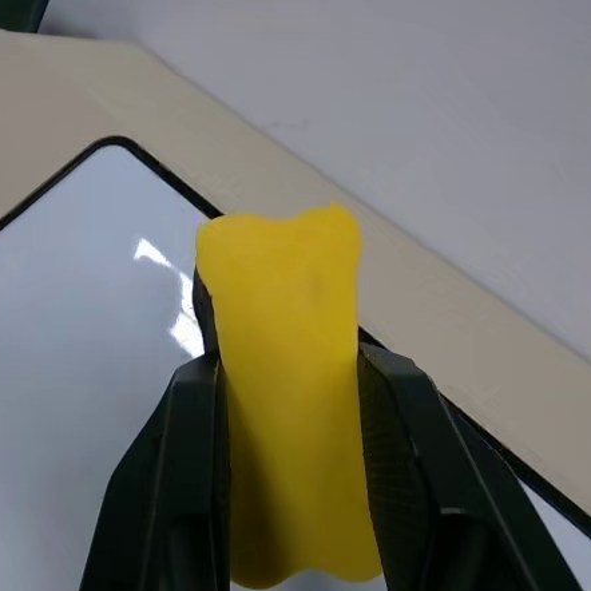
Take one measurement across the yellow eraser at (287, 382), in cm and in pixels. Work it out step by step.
True span ~ 6.3 cm
Edges: (275, 220), (302, 572)
Span in pixels = sqrt((302 - 275)**2 + (572 - 220)**2) = 353 px
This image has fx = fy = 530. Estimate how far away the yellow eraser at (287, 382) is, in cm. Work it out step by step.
Distance = focal length * true span / span in pixels = 530 * 6.3 / 353 = 9.5 cm
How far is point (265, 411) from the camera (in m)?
0.091
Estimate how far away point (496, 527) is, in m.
0.062
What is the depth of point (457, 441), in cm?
6.8
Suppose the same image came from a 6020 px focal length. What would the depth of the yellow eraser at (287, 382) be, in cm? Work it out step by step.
Distance = focal length * true span / span in pixels = 6020 * 6.3 / 353 = 107.4 cm
